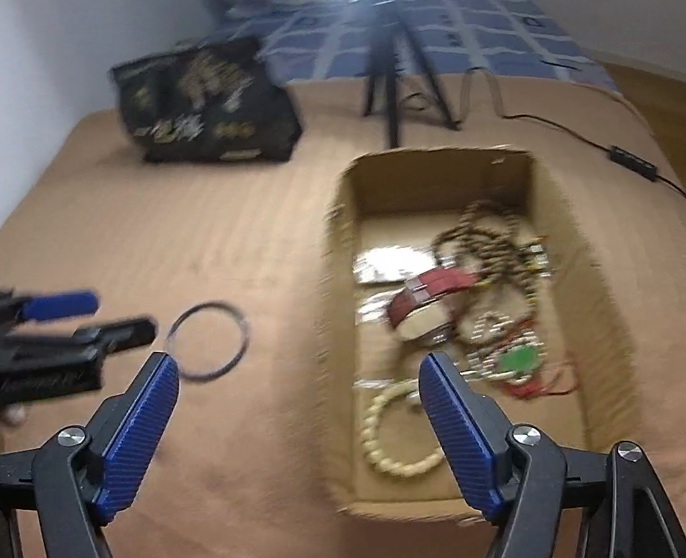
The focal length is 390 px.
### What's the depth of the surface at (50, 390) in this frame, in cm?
Around 12 centimeters.

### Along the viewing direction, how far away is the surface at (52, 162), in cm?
Around 54 centimeters.

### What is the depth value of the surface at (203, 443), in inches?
Around 9 inches.

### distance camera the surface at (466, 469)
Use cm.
Around 8 centimeters.

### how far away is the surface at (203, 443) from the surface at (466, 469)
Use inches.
Around 8 inches.

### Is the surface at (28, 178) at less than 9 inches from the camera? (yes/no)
No.

